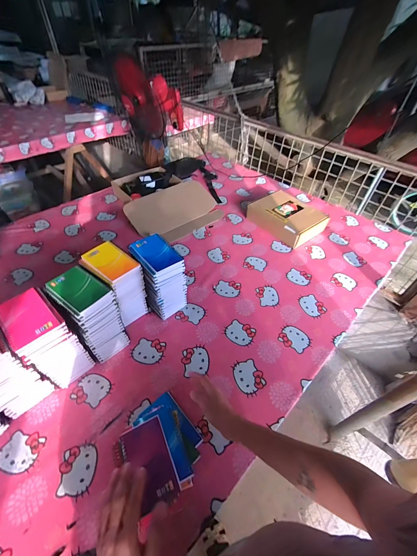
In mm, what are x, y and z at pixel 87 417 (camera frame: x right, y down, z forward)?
(-272, 314, 559)

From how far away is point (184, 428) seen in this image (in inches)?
21.38

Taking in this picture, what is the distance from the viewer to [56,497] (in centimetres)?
47.0

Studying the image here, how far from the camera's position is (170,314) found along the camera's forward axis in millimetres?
747

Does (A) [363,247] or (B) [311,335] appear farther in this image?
(A) [363,247]

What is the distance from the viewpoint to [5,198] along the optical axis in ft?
6.347

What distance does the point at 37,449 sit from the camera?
1.703 ft

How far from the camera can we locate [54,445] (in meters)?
0.525

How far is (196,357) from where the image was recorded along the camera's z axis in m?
0.667

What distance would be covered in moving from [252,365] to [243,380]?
0.048 meters

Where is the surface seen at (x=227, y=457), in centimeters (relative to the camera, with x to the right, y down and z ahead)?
(4.1, 37.6, 52.2)

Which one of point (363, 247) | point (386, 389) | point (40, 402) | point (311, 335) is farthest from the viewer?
point (386, 389)

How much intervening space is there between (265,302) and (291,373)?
9.11 inches

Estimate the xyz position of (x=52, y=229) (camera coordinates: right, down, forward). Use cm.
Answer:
(-65.7, -20.2, 104.5)

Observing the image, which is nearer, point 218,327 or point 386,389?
point 218,327

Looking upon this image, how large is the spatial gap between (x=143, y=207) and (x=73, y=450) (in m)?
0.835

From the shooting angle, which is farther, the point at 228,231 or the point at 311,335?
the point at 228,231

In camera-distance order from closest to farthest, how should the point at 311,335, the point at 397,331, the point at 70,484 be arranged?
the point at 70,484 → the point at 311,335 → the point at 397,331

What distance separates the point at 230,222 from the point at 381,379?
1.495 m

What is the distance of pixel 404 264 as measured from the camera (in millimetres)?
1216

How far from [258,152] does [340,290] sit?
991 millimetres

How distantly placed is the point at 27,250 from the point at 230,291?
79.1 cm

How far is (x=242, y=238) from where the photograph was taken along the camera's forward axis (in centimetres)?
102.2
